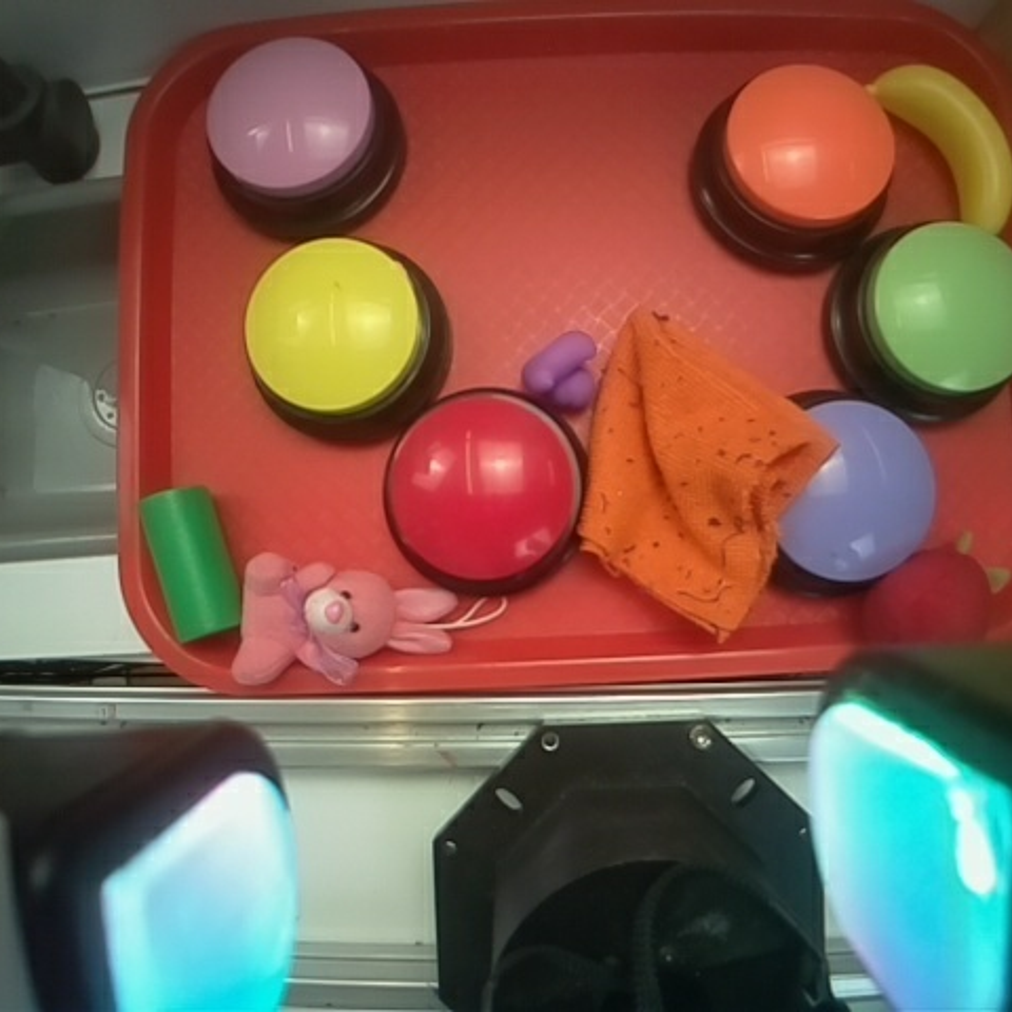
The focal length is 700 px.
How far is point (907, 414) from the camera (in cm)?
28.8
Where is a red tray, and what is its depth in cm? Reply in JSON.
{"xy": [148, 232], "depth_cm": 29.5}
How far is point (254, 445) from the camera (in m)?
0.296
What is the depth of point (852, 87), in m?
0.271
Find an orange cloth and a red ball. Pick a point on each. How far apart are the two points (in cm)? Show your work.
Orange cloth: at (688, 466), depth: about 25.7 cm
Red ball: at (930, 595), depth: about 24.9 cm
Gap in the image plane: about 10.0 cm
Depth gap = 25.7 - 24.9 = 0.8 cm
Straight-line distance = sqrt(gap in the image plane^2 + depth gap^2) = sqrt(10.0^2 + 0.8^2) = 10.0 cm
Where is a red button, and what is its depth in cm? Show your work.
Position in the image: (483, 488)
Edge pixels: (483, 388), (483, 593)
Apparent size = 593 - 388 = 205 px
Real size: about 8.1 cm
Depth = focal length * real size / apparent size = 700 * 8.1 / 205 = 27.7 cm
